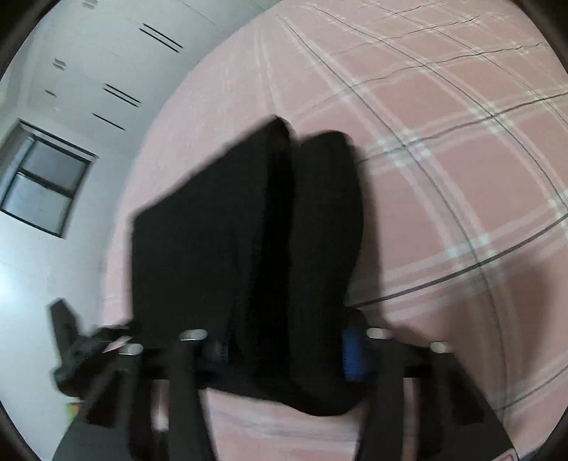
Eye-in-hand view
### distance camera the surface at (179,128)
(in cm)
48.6 cm.

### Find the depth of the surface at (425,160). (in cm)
Roughly 11.0 cm.

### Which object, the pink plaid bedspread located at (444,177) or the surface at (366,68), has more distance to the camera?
The surface at (366,68), it's more distant.

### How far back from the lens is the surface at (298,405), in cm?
Somewhere near 9.1 cm.

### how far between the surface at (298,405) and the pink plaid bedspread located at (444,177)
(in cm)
Around 15.1 cm, point to point.

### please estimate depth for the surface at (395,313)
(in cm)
Maybe 10.2 cm.

